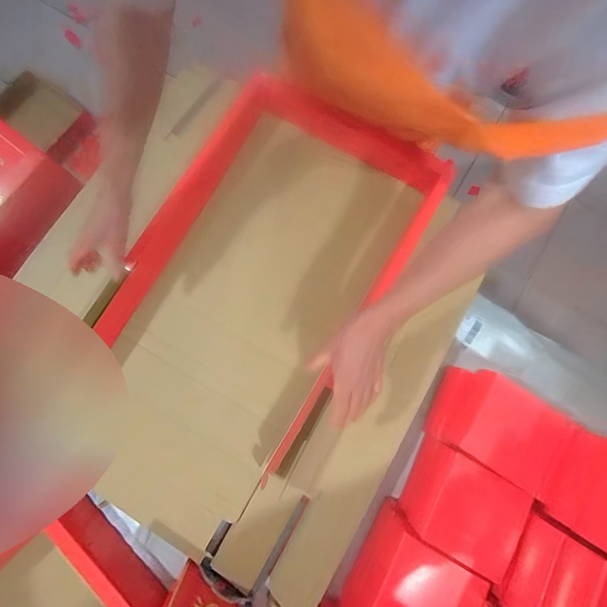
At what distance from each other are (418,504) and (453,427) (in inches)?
4.66

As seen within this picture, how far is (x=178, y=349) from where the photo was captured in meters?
0.568

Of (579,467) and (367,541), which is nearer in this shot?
(579,467)

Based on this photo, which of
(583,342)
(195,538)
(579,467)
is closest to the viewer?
(579,467)

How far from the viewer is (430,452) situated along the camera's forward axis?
1.780 ft

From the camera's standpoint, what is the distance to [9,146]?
58.5cm

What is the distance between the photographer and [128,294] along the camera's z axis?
509mm

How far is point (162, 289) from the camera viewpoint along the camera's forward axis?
555mm

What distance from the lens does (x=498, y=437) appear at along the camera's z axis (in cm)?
48.1

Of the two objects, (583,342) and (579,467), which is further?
(583,342)

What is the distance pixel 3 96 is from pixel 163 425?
928 millimetres

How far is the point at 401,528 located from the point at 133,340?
1.623 feet

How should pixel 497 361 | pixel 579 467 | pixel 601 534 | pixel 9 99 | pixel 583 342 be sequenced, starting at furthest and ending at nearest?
pixel 583 342 > pixel 9 99 > pixel 497 361 > pixel 579 467 > pixel 601 534

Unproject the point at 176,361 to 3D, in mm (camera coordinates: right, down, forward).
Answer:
(-224, 100, 573)

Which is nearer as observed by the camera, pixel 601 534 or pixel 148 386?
pixel 601 534

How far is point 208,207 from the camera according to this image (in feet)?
1.915

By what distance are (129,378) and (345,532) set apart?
1.376 feet

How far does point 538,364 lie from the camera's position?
617 millimetres

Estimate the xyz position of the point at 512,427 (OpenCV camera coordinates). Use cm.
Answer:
(29.3, 17.2, 48.7)

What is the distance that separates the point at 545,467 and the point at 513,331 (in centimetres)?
23.9

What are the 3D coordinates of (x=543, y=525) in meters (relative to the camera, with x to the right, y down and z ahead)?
(0.314, 0.288, 0.463)

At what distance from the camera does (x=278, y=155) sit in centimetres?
59.5

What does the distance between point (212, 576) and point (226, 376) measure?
0.954ft
